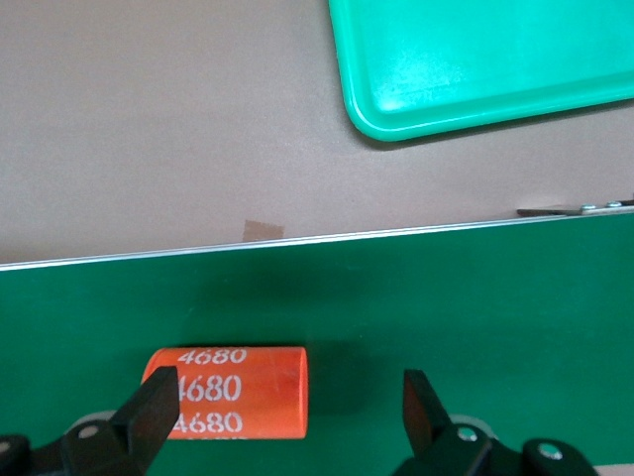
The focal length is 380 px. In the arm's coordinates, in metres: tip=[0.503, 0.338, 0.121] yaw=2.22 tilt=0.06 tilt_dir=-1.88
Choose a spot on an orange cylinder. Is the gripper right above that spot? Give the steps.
Orange cylinder: at (233, 392)
Going straight down, the gripper lands at: (301, 342)
Error right in the image ≈ -0.033 m
Error up in the image ≈ -0.017 m
Image right, in the arm's axes = (cos(yaw), sin(yaw)) = (cos(2.22), sin(2.22)) = (-0.605, 0.797)
Image up, in the arm's axes = (-sin(yaw), cos(yaw)) = (-0.797, -0.605)
Move = error right × image right + error up × image up = -0.033 × (-0.605, 0.797) + (-0.017) × (-0.797, -0.605) = (0.034, -0.016) m
Target = tip + move = (0.503, 0.338) + (0.034, -0.016) = (0.537, 0.322) m
Length of the move = √(0.034² + (-0.016)²) = 0.038 m
Lined up (within 0.02 m)? 0.038 ≥ 0.02, so no
